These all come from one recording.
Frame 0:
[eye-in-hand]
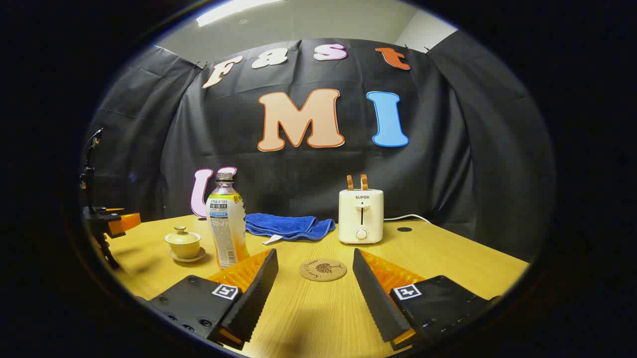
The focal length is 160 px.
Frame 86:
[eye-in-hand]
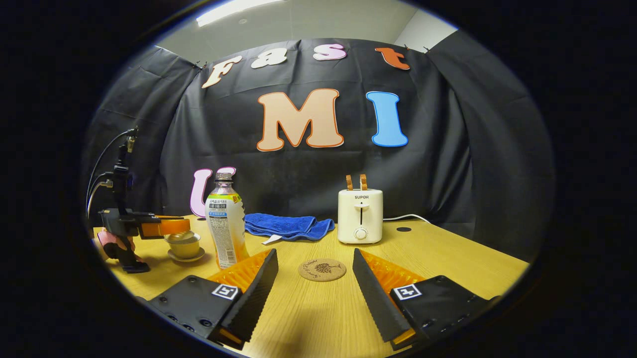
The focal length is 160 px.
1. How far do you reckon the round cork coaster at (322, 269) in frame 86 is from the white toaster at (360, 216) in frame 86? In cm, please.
21.8 cm
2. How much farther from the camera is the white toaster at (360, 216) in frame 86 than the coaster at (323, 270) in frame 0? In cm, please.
15.3 cm
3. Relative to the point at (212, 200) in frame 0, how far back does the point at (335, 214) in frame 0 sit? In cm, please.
58.0 cm
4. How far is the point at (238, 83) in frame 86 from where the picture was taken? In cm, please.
77.3 cm
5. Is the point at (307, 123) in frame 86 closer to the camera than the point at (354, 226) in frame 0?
nope
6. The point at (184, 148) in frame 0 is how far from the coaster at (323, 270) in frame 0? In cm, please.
121.2 cm
